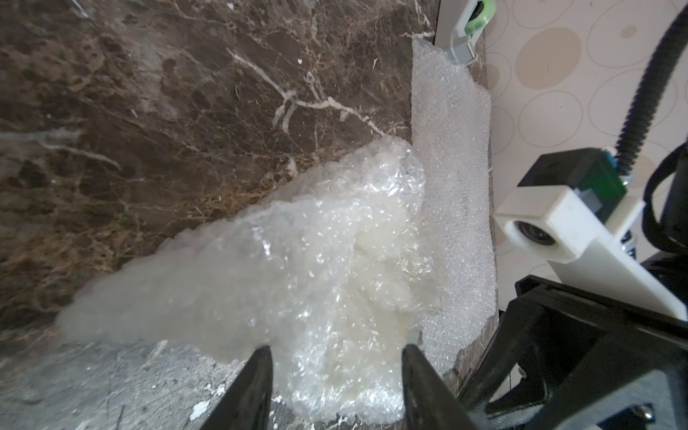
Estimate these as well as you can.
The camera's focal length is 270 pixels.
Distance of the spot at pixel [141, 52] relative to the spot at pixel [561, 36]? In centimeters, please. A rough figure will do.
~71 centimetres
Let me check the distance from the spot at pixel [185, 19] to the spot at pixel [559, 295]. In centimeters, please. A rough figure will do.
~27 centimetres
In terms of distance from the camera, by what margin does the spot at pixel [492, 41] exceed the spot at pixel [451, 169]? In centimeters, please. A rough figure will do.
~20 centimetres
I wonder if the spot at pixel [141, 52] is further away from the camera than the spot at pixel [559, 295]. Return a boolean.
false
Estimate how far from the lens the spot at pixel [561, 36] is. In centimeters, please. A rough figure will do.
~53 centimetres
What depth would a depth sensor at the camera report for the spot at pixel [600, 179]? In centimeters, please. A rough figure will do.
~13 centimetres
